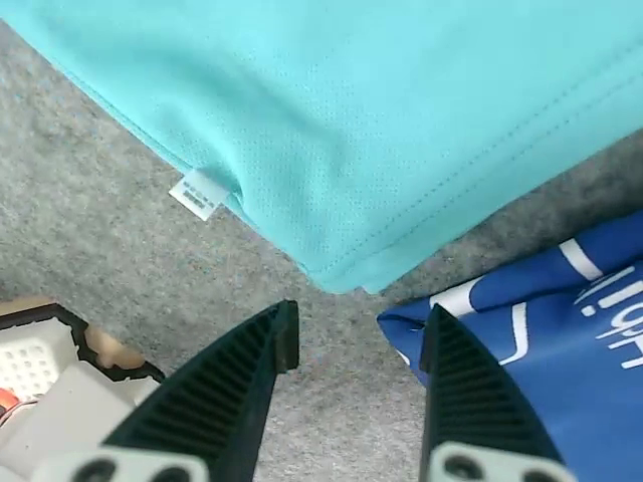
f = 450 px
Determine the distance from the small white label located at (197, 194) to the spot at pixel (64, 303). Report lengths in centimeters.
11.4 centimeters

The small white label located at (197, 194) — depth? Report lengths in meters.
0.163 meters

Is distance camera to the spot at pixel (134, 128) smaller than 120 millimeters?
Nope

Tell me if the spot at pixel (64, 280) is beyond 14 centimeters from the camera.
Yep

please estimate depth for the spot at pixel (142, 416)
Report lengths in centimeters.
8.5 centimeters

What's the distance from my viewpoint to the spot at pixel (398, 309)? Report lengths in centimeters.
17.7 centimeters

